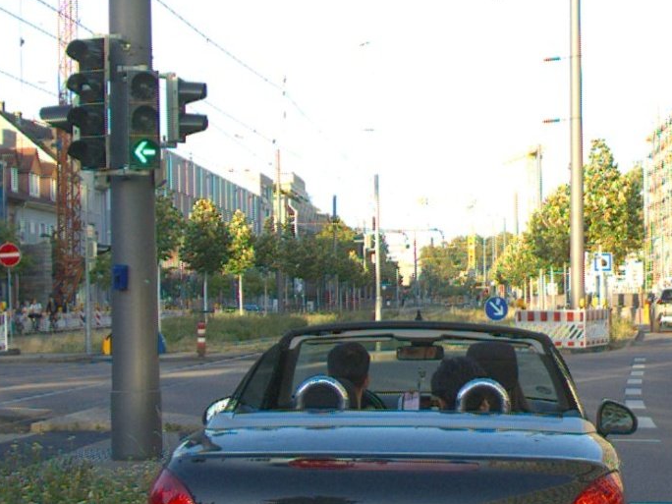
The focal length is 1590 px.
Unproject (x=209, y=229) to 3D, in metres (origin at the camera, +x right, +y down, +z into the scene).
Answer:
(-5.25, -0.90, 68.21)

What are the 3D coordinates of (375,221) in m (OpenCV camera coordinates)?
(1.09, -0.77, 43.10)

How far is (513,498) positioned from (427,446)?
0.33 meters

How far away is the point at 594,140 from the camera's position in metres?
47.0

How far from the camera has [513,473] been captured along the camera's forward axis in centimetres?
497

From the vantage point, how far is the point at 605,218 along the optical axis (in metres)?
45.8

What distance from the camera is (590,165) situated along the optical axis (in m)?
46.4

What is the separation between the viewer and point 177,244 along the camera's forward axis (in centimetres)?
5813

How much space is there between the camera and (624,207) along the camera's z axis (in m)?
46.1

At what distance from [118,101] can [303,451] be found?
971cm

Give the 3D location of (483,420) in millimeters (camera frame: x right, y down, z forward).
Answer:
(524, 573, 5623)

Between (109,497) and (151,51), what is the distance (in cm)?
564

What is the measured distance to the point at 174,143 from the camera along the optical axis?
46.8 ft

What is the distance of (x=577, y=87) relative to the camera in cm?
4201

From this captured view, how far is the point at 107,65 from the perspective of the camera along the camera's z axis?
13.9 meters
